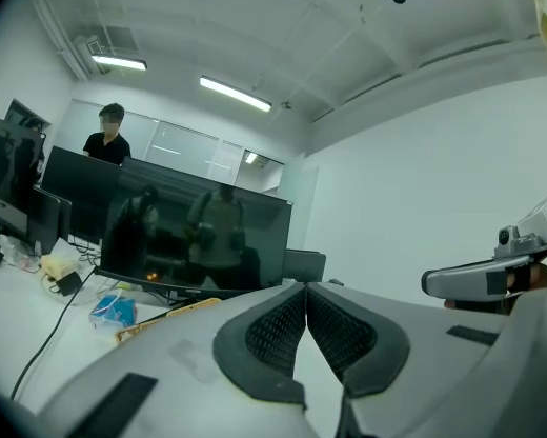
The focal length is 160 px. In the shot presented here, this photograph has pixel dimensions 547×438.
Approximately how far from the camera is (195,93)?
2315 millimetres

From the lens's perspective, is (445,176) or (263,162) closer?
(445,176)

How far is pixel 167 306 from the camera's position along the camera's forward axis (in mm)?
488

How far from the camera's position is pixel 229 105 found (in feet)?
8.47

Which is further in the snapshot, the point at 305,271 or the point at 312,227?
the point at 312,227

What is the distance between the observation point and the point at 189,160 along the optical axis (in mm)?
2508

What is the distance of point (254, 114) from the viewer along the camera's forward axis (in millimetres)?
2770

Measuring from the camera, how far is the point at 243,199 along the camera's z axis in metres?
0.55

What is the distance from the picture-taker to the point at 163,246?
44.1 cm

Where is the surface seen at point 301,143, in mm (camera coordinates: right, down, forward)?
(578, -1651, 3195)

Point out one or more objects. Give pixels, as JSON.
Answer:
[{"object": "box", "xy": [162, 317]}]

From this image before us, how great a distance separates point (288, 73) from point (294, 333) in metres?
2.98

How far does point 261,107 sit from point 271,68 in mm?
657

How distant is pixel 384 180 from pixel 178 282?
1766 mm

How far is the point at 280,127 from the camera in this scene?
299.7 cm

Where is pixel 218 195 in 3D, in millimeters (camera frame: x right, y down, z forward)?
(-182, -75, 513)

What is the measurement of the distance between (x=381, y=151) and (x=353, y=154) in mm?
424

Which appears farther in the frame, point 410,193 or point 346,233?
point 346,233
